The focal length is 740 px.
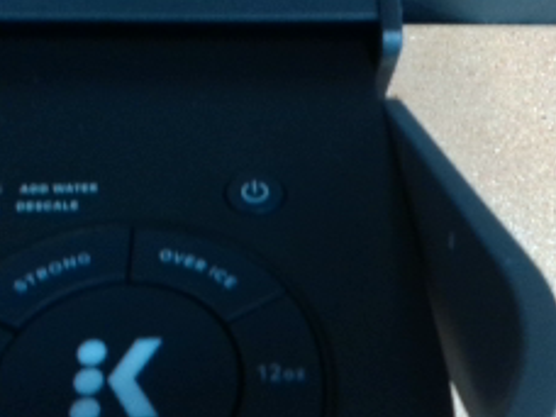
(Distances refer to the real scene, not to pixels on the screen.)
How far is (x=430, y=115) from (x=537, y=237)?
109 millimetres

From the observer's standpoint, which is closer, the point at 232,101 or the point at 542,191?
the point at 232,101

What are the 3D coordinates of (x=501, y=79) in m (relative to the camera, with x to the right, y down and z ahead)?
(0.156, -0.090, 0.530)

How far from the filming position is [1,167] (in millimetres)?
152

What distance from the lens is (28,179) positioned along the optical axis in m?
0.150

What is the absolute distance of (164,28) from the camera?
0.576ft

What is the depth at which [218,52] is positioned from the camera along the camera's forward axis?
0.571 ft

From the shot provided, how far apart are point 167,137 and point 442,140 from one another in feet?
1.236

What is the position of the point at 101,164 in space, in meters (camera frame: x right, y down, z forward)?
(-0.036, -0.009, 0.153)

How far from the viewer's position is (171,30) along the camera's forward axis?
176 millimetres

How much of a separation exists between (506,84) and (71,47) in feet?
1.360

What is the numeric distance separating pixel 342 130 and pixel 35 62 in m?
0.071

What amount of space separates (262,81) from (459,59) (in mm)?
396

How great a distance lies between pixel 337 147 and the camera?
15.8cm

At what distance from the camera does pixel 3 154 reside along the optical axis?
15.4 cm

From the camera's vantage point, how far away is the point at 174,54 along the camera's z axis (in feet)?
0.568

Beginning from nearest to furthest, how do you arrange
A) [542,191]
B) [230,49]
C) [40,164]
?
[40,164]
[230,49]
[542,191]

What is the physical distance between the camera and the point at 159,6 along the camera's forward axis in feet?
0.576

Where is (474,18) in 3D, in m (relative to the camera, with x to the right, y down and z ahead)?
(0.142, -0.137, 0.547)

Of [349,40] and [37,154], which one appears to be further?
[349,40]

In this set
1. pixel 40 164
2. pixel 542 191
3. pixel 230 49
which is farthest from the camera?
pixel 542 191

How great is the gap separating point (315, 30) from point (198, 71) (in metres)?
0.030

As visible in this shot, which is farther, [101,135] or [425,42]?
[425,42]
